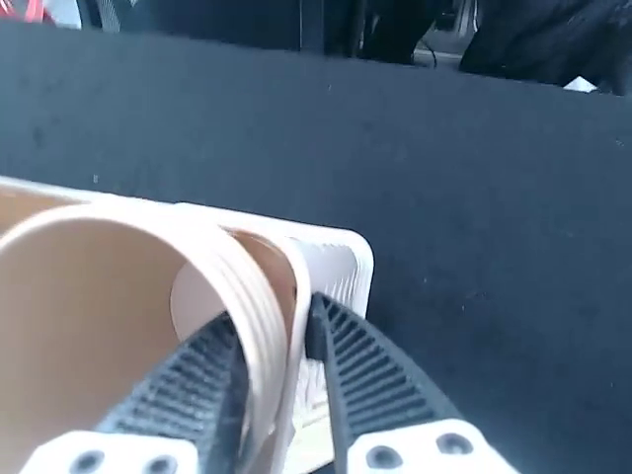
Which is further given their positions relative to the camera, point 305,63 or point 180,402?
point 305,63

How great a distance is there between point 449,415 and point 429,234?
23.7 cm

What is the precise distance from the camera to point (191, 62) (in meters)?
0.423

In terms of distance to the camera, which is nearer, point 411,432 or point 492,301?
point 411,432

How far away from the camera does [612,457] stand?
0.783 ft

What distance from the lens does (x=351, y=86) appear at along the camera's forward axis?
1.279 feet

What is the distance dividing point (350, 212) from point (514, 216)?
0.115 meters

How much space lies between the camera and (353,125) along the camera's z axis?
0.367m

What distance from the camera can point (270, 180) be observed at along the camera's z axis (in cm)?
34.7

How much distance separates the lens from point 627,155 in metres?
0.333

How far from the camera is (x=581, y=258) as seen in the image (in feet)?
0.972

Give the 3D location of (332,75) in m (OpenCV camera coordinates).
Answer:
(0.019, -0.138, 0.399)

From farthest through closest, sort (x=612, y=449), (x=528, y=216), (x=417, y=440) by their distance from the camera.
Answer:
(x=528, y=216)
(x=612, y=449)
(x=417, y=440)

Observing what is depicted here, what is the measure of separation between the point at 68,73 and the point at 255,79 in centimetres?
18.4

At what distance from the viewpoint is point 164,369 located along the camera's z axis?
96 mm

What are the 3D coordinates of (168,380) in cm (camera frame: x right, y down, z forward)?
(-2.9, 3.1, 9.3)

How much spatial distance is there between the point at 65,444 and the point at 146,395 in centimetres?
1.7

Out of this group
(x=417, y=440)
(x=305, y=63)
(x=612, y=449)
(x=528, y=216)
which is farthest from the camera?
(x=305, y=63)

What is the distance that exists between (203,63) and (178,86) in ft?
0.114

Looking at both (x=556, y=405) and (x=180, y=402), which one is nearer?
(x=180, y=402)

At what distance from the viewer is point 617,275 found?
0.289 meters

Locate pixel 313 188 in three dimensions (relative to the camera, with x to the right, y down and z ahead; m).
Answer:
(0.002, -0.032, 0.340)
